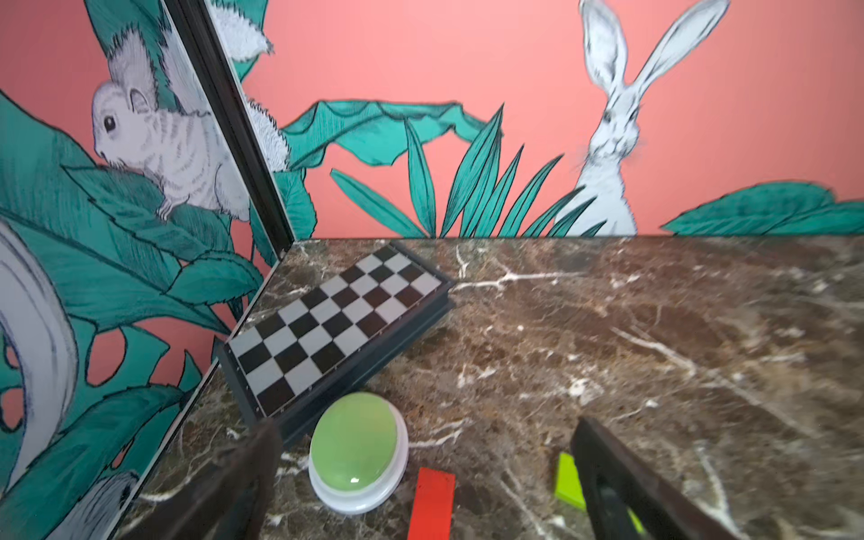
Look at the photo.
Operator: Scanning the photo from the right edge inward, does the round green-topped white button at <352, 451> show up earlier than the paired lime green block at <568, 488>?
Robot: no
Operator: Which way should the paired lime green block at <568, 488> slide to get closer to the centre of the photo, left or right?
Robot: left
